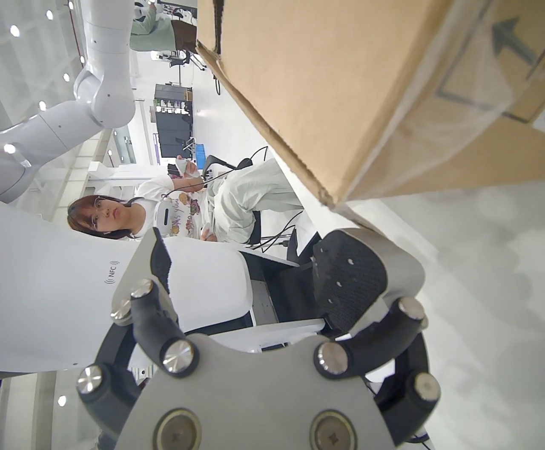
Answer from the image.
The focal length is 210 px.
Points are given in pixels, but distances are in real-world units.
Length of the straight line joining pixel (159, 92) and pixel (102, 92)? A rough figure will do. 5838 millimetres
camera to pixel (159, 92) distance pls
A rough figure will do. 4957 millimetres
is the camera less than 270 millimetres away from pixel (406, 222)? Yes
